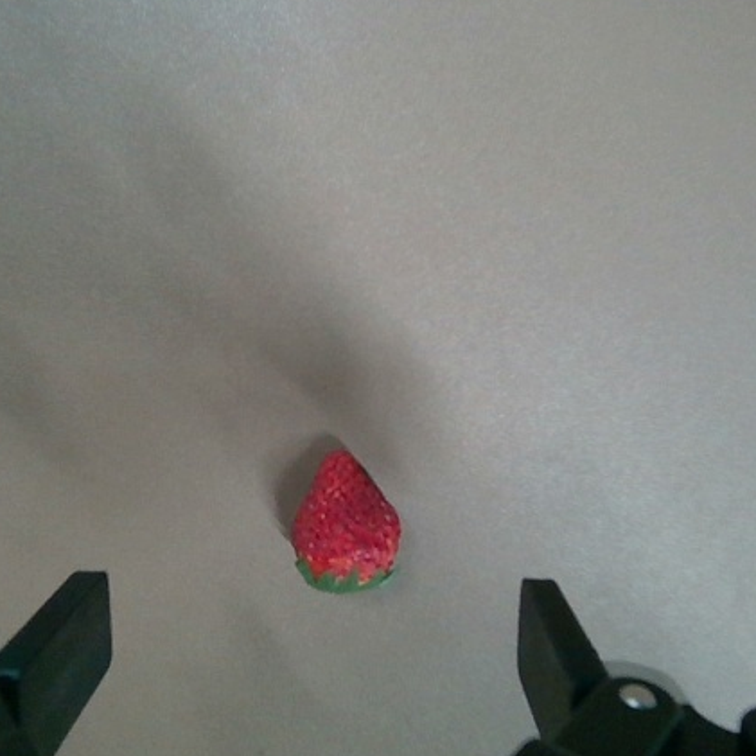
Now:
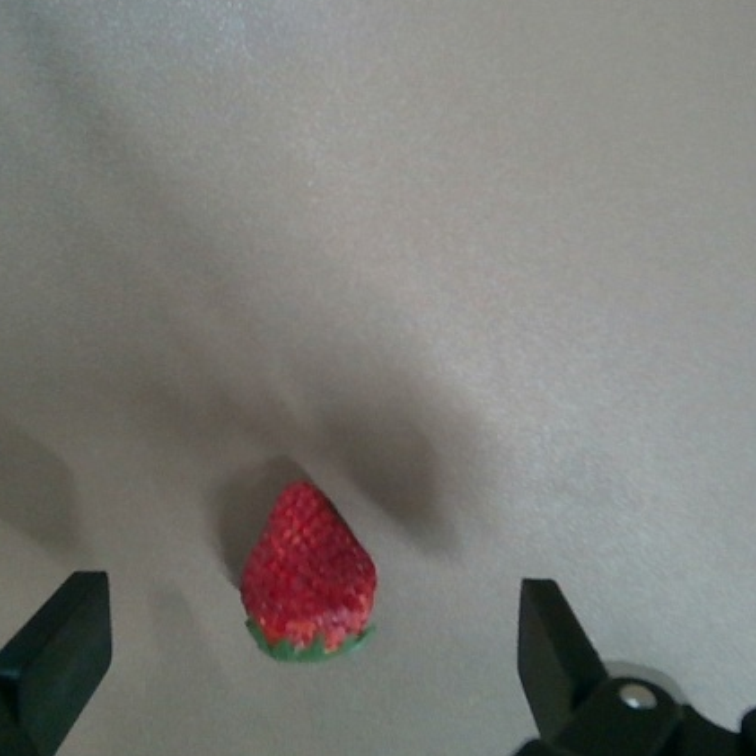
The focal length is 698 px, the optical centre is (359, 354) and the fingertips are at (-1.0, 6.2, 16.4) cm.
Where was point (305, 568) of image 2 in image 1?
[344, 516]
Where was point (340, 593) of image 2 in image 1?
[371, 536]
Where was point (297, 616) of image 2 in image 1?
[337, 554]
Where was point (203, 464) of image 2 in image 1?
[257, 436]
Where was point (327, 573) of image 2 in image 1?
[361, 521]
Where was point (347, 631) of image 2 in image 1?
[377, 566]
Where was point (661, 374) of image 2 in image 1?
[639, 364]
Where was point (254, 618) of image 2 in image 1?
[302, 557]
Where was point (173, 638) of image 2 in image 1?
[235, 578]
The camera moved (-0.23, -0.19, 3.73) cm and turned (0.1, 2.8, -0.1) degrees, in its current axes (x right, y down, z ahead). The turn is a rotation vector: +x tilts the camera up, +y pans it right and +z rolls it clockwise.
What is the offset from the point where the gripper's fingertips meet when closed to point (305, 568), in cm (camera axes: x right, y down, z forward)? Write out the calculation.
Match in image 1: (344, 516)
Lens distortion: small
With the camera's turn undone = (344, 516) rotated by (-0.1, -2.8, 0.1) degrees = (310, 518)
Disparity in y = 518 − 568 = -50 px
Pixels from centre = 518 − 354 = 164 px
Depth = (focal length × move down − pixels from centre × move ahead) / disparity = (698 × (-0.19) − 164 × 3.73) / (-50) = (-132.62 − 611.72) / (-50) = -744.34 / (-50) = 14.9 cm
Right of the camera = (x − centre x) × depth / focal length = (305 − 359) × 14.9 / 698 = -1.2 cm
Down from the camera = (y − centre y) × depth / focal length = (568 − 354) × 14.9 / 698 = 4.6 cm
Offset = (right, down, depth) − fingertips = (-1.2, 4.6, 14.9) − (-1.0, 6.2, 16.4) = (-0.2, -1.6, -1.5) cm
Between the fingers? maybe
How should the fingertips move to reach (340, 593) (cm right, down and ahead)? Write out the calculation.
Match in image 1: (371, 536)
Lens distortion: small
With the camera's turn undone = (371, 536) rotated by (-0.1, -2.8, 0.1) degrees = (337, 537)
Disparity in y = 537 − 593 = -56 px
Pixels from centre = 537 − 354 = 183 px
Depth = (focal length × move down − pixels from centre × move ahead) / disparity = (698 × (-0.19) − 183 × 3.73) / (-56) = (-132.62 − 682.59) / (-56) = -815.21 / (-56) = 14.6 cm
Right of the camera = (x − centre x) × depth / focal length = (340 − 359) × 14.6 / 698 = -0.4 cm
Down from the camera = (y − centre y) × depth / focal length = (593 − 354) × 14.6 / 698 = 5.0 cm
Offset = (right, down, depth) − fingertips = (-0.4, 5.0, 14.6) − (-1.0, 6.2, 16.4) = (0.6, -1.2, -1.8) cm
Between the fingers? maybe
